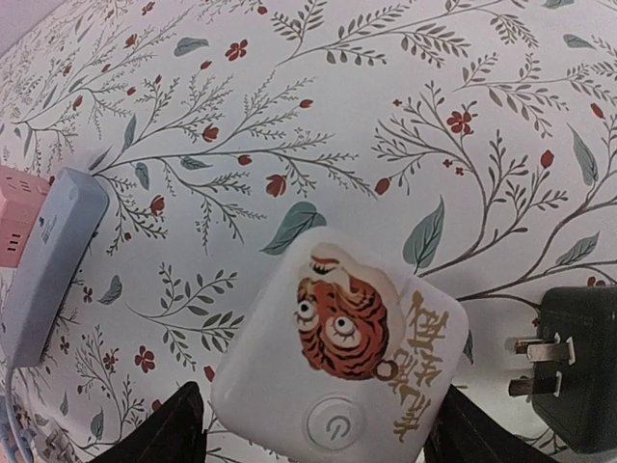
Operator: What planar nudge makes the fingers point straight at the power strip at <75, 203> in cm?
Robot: Jog 15 cm left and 3 cm up.
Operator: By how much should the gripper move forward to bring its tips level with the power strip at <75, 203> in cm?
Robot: Something like 10 cm.
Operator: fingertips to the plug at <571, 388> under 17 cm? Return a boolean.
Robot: true
